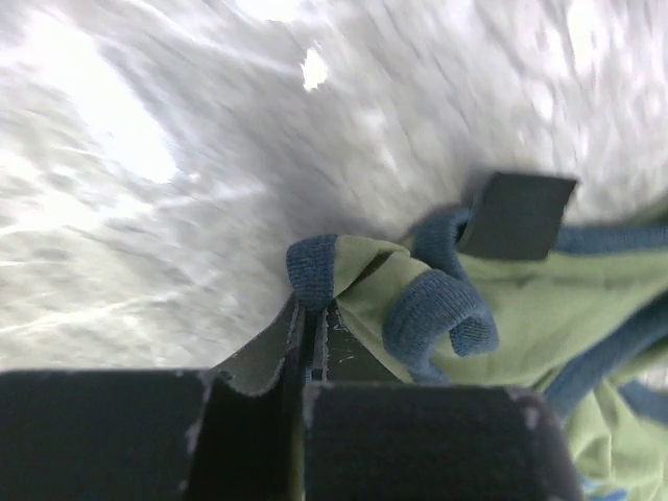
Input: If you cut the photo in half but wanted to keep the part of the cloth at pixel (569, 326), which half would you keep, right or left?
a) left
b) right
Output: b) right
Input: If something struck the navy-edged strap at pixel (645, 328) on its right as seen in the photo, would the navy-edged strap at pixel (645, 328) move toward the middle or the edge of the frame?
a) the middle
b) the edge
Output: a) the middle
